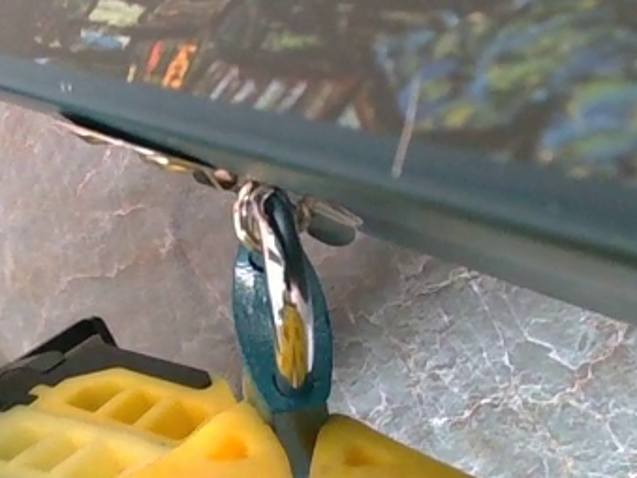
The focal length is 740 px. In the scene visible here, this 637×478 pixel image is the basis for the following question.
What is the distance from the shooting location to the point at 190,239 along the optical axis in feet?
0.845

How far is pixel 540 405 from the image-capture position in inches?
6.50

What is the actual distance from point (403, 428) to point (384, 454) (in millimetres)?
118

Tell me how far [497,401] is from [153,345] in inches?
5.96

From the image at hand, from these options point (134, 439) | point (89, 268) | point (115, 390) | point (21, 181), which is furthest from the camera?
point (21, 181)

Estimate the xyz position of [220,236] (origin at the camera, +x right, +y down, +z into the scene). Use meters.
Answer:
(-0.032, -0.001, 0.244)

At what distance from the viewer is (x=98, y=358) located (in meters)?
0.171

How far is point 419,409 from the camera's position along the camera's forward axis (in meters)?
0.190

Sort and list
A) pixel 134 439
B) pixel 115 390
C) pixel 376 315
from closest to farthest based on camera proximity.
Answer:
1. pixel 134 439
2. pixel 115 390
3. pixel 376 315

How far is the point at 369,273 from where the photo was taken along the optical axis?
0.650ft

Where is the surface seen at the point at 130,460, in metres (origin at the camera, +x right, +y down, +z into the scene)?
(-0.033, 0.039, 0.132)

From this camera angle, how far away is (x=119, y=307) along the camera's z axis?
0.300 metres

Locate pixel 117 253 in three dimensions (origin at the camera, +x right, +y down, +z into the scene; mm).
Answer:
(-81, 5, 296)

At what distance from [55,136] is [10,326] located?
0.118m

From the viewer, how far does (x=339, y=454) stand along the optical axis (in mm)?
82

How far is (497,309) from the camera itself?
6.70 inches

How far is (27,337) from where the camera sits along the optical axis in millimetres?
373

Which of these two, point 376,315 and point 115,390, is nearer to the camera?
point 115,390

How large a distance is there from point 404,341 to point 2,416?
96 mm

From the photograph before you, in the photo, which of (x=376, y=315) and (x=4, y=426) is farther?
(x=376, y=315)

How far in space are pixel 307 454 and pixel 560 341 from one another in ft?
0.307
